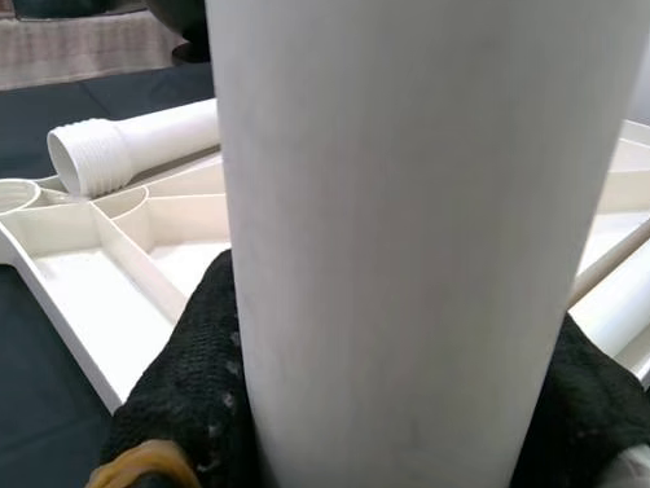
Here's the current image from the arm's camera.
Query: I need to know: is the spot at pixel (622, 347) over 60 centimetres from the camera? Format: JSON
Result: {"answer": false}
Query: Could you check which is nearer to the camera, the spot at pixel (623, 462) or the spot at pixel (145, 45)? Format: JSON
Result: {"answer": "spot at pixel (623, 462)"}
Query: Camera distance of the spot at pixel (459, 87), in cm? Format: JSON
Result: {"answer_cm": 4.6}
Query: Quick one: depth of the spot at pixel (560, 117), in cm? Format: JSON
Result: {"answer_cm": 4.8}
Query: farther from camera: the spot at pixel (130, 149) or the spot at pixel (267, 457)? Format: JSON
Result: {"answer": "spot at pixel (130, 149)"}
